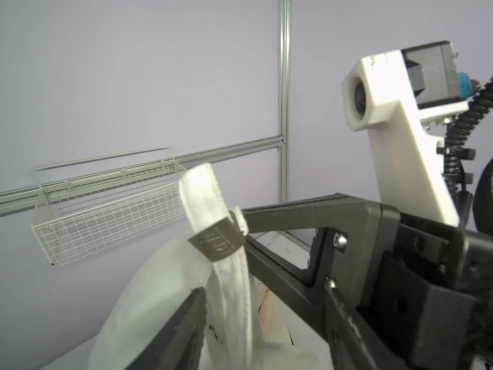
From the metal adjustable buckle at (217,245), is the gripper toward the right or left edge of the image? -> right
Determine whether the metal adjustable buckle at (217,245) is down or up from the hanging strap at (233,308) in the image. -> up
Which side of the hanging strap at (233,308) are the jaws on in the picture, left or right? -> right
